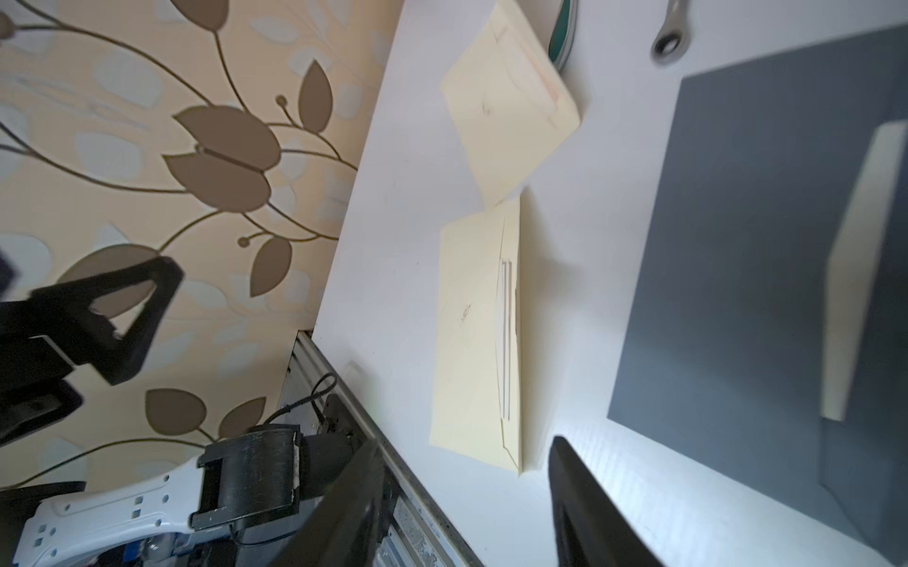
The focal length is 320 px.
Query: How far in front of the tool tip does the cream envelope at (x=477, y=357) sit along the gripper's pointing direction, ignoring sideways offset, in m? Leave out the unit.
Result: 0.173
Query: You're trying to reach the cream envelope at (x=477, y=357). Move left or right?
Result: right
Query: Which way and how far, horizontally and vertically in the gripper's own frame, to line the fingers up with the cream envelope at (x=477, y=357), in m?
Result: 0.013 right and 0.107 down
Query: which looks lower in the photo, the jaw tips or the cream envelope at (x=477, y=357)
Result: the jaw tips
